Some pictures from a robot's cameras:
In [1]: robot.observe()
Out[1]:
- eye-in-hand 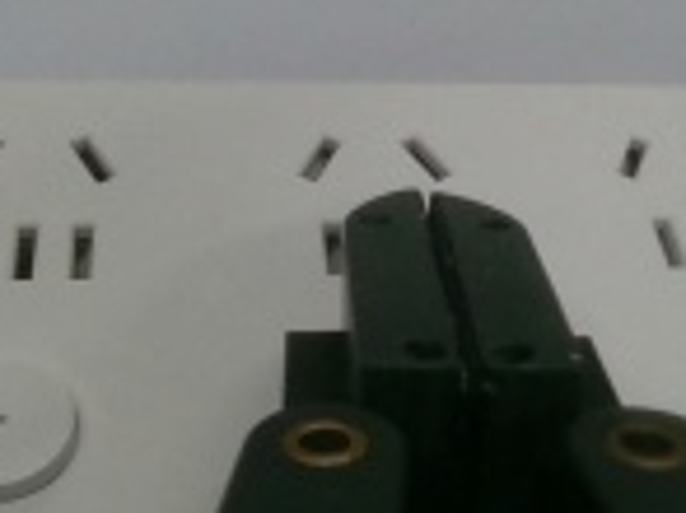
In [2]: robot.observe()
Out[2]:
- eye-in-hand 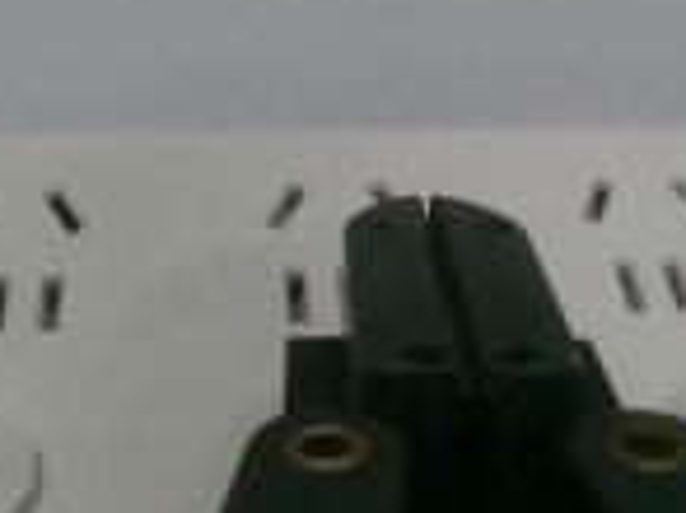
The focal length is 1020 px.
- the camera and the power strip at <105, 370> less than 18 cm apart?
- Yes
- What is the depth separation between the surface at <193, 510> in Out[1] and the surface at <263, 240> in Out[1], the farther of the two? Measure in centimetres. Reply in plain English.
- 2.0 cm.
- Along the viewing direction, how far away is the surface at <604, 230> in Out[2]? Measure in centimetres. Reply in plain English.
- It's about 13.3 cm away.
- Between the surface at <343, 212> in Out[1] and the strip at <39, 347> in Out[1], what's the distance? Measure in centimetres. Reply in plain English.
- It's about 3.9 cm.
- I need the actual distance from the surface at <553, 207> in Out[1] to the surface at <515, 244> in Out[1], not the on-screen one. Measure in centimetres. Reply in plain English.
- It comes to 3.6 cm.
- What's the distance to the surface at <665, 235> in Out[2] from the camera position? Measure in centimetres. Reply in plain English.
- 13.3 cm or so.
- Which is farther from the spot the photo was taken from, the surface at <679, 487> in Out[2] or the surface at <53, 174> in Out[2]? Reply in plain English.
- The surface at <53, 174> in Out[2] is more distant.
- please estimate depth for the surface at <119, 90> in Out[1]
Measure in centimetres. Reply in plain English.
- That's 13.2 cm.
